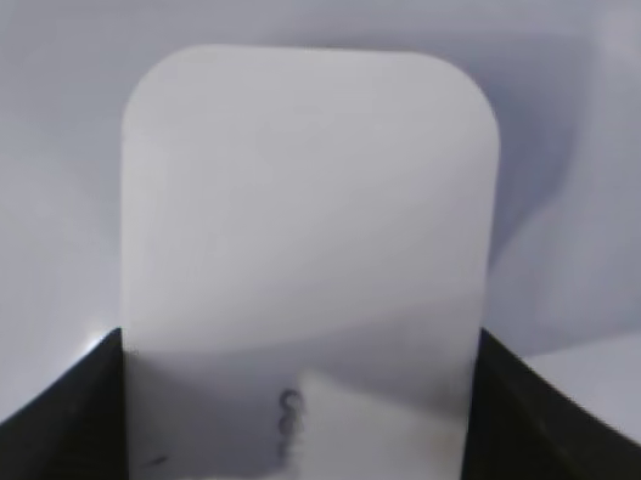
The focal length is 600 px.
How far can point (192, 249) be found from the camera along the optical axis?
9.8cm

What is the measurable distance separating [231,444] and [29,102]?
3.60 inches

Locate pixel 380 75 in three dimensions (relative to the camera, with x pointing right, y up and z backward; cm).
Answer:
(0.9, 2.6, -9.4)

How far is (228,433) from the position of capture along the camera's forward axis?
10.5cm

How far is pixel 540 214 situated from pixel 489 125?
4.0 cm

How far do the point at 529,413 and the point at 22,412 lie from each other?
2.81 inches

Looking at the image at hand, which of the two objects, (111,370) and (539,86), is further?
(539,86)

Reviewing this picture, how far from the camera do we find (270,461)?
10.6cm

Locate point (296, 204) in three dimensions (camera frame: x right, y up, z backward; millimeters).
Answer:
(-4, 6, -97)

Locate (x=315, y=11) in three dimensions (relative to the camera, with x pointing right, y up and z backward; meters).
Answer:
(-0.001, 0.048, -0.125)

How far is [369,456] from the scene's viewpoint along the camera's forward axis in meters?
0.106

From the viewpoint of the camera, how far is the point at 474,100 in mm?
95

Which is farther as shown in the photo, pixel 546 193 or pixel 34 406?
pixel 546 193

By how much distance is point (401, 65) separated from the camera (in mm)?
94

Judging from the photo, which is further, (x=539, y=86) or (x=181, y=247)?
(x=539, y=86)

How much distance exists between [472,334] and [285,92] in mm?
51

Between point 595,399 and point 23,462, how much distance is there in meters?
0.119

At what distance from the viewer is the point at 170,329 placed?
10.1 cm

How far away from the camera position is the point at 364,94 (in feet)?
0.311

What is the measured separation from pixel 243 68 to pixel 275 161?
0.050ft

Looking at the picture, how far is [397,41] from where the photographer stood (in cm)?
12.5
